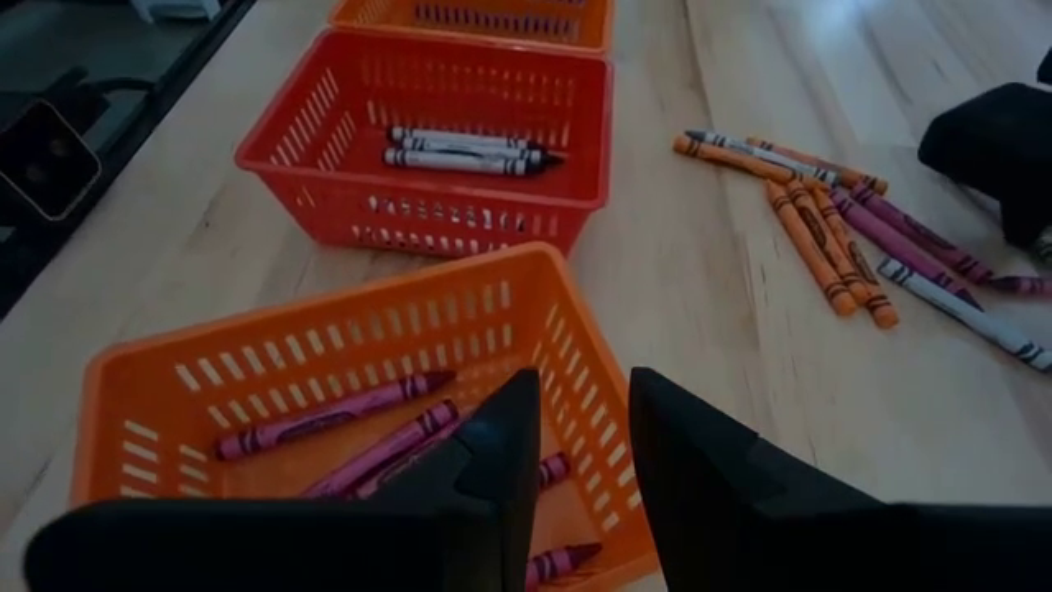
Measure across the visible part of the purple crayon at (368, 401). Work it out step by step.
Real size ≈ 9.2 cm
Edge pixels: (215, 453), (455, 373)
Size in pixels = √((455 − 215)² + (453 − 373)²) = 253 px
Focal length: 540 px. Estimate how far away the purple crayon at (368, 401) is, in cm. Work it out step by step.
Distance = focal length × real size / size in pixels = 540 × 9.2 / 253 = 19.6 cm
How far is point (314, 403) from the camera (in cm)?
20.7
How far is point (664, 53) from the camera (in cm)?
39.1
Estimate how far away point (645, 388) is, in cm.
9.4
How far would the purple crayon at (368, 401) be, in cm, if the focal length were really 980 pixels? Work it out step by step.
Distance = focal length × real size / size in pixels = 980 × 9.2 / 253 = 35.6 cm
